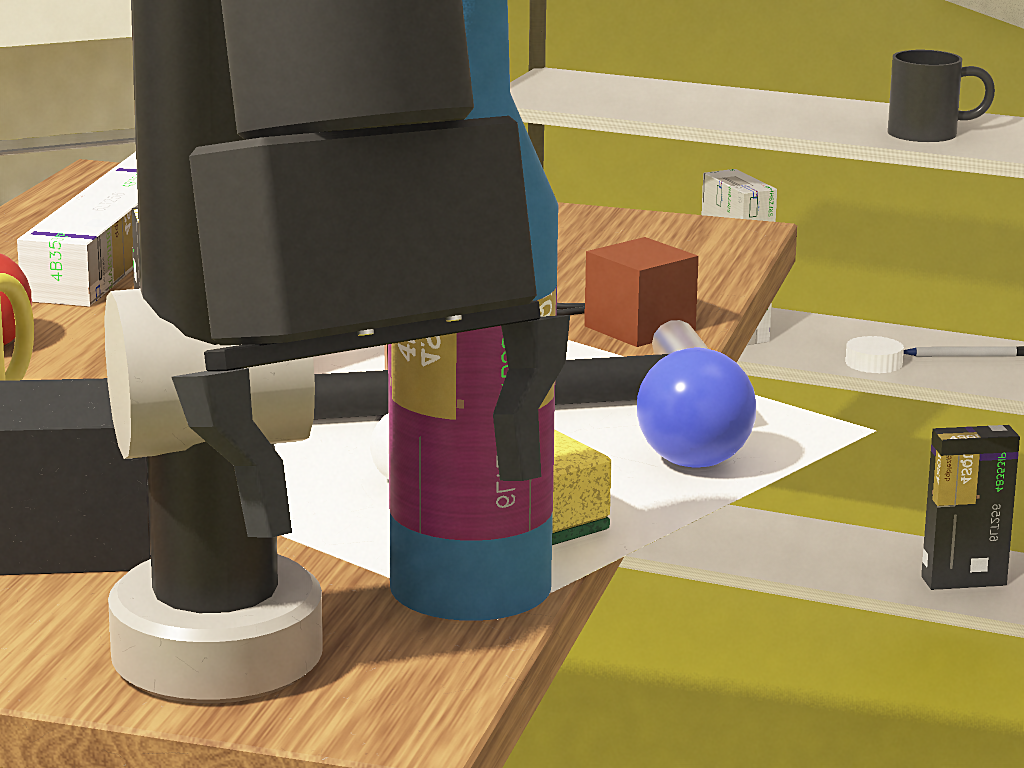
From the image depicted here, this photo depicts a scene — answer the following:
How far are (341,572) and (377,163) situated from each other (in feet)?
1.648

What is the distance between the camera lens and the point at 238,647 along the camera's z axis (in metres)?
1.057

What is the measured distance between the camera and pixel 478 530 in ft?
3.705

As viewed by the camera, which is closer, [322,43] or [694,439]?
[322,43]

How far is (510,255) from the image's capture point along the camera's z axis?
2.463 feet

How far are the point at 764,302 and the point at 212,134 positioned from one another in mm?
704

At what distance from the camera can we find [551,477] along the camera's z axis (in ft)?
3.776

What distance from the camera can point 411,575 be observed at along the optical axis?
1.149 m

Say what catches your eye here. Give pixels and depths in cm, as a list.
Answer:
- ball (696, 407): 128.2 cm

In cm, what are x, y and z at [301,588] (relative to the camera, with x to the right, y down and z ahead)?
(-9.2, 8.9, 109.4)

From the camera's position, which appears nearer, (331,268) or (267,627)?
(331,268)

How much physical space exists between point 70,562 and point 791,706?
1.437 metres

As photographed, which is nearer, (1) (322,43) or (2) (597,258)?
(1) (322,43)

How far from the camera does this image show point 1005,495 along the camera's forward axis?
2713 mm

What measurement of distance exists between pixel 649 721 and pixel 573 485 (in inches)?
51.15

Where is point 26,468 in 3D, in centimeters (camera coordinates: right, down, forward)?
(-22.6, 3.9, 116.7)

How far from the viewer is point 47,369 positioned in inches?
57.00

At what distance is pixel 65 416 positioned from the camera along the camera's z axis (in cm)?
117.5
